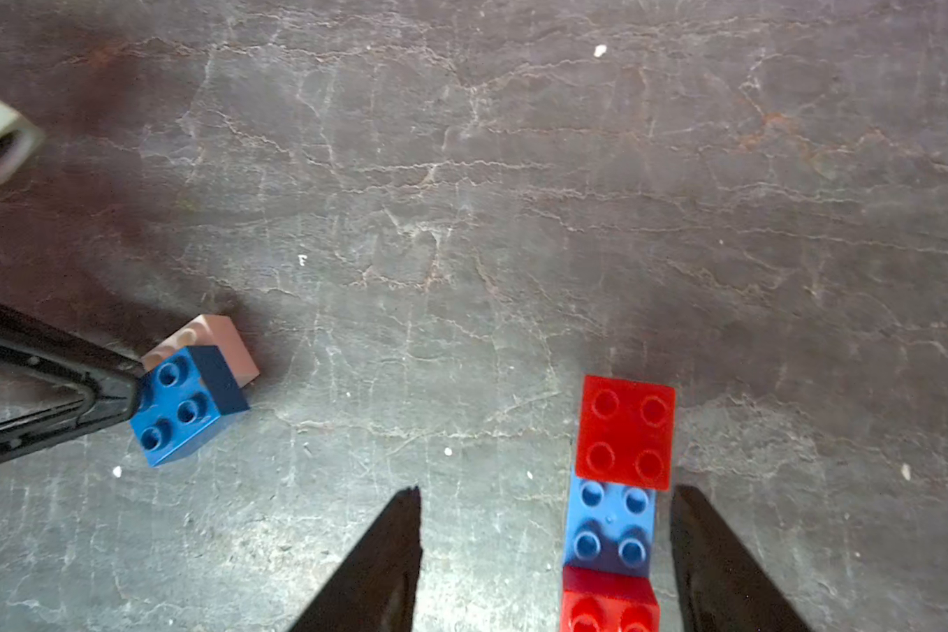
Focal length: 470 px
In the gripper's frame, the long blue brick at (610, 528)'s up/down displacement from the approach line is 74 mm down.
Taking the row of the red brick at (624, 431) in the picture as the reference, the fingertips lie below it.
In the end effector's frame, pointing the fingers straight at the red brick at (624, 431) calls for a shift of 28 mm right and 35 mm down.
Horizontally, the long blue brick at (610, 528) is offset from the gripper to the right.
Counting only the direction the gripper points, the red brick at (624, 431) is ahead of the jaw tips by 56 mm.
